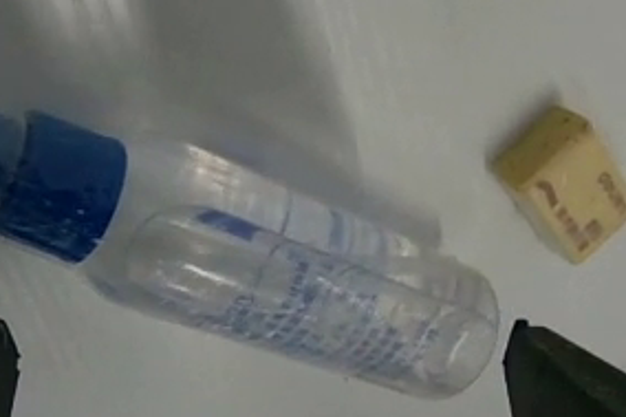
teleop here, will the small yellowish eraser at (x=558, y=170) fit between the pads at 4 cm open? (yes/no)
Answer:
Yes.
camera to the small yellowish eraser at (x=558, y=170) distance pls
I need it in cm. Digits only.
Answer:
19.5
